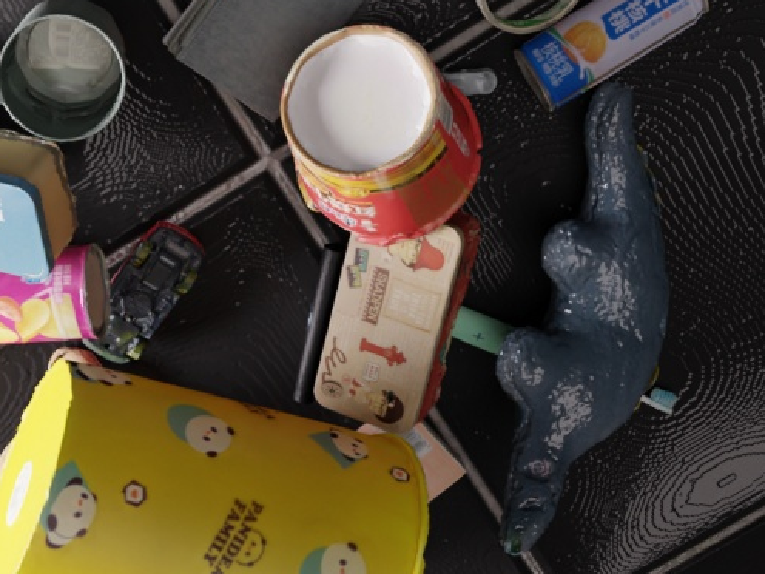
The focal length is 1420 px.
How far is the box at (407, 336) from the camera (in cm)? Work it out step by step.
Edge pixels: (461, 212), (399, 433)
Physical span ≈ 17.4 cm
Apparent span = sqrt((461 - 399)^2 + (433 - 212)^2) = 230 px
Distance = focal length * physical span / apparent span = 1420 * 17.4 / 230 = 107.4 cm
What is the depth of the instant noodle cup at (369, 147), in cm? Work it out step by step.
Edge pixels: (380, 25), (380, 245)
Physical span ≈ 15.2 cm
Apparent span = 245 - 25 = 220 px
Distance = focal length * physical span / apparent span = 1420 * 15.2 / 220 = 98.1 cm
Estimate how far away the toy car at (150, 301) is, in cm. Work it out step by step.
Edge pixels: (188, 231), (97, 355)
Physical span ≈ 11.5 cm
Apparent span = sqrt((188 - 97)^2 + (355 - 231)^2) = 154 px
Distance = focal length * physical span / apparent span = 1420 * 11.5 / 154 = 106.0 cm
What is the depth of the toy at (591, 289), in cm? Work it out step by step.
Edge pixels: (645, 157), (504, 550)
Physical span ≈ 31.6 cm
Apparent span = sqrt((645 - 504)^2 + (550 - 157)^2) = 418 px
Distance = focal length * physical span / apparent span = 1420 * 31.6 / 418 = 107.3 cm
